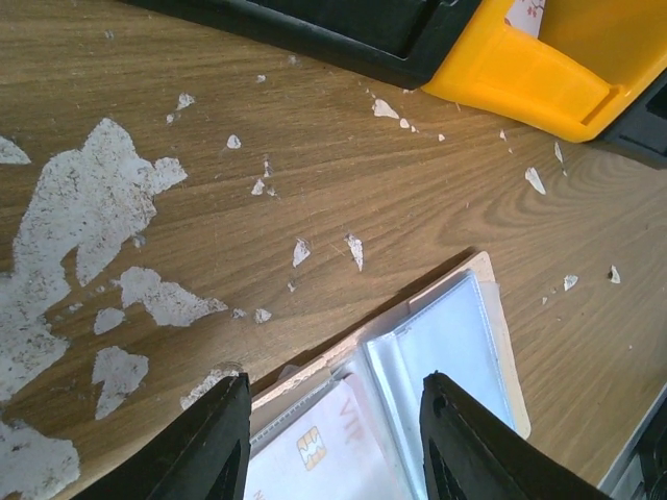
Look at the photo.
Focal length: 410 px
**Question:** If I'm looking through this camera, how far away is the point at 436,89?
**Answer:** Somewhere near 152 mm.

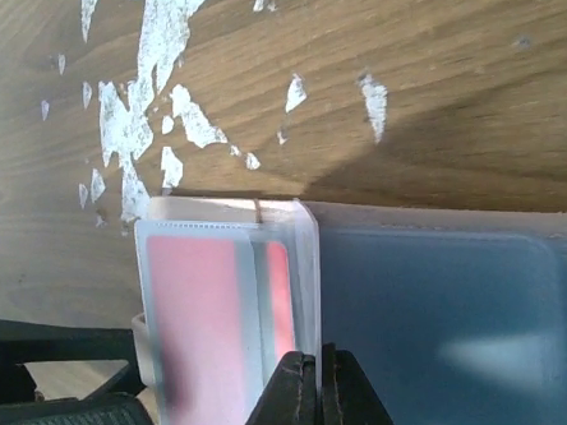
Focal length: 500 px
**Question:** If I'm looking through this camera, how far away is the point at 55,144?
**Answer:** Somewhere near 246 mm.

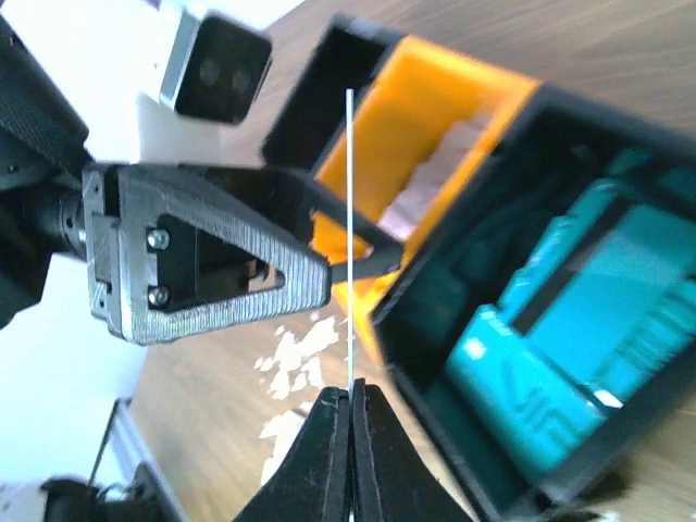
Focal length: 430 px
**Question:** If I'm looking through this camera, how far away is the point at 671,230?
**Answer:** Somewhere near 191 mm.

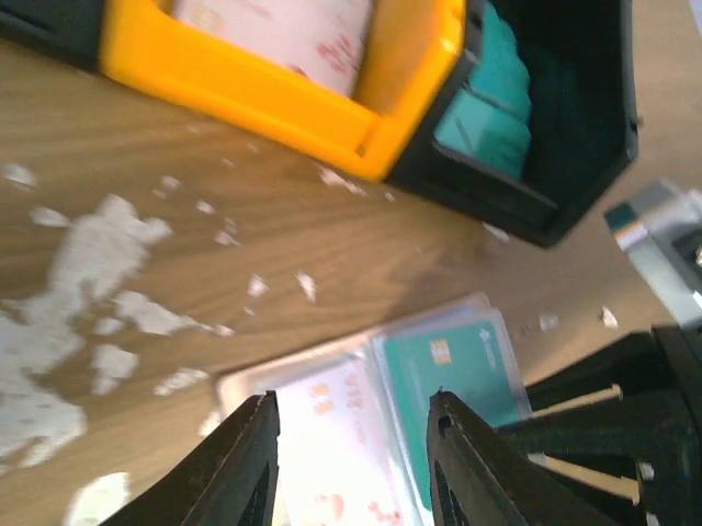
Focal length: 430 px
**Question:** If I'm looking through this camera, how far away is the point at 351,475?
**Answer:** Somewhere near 194 mm.

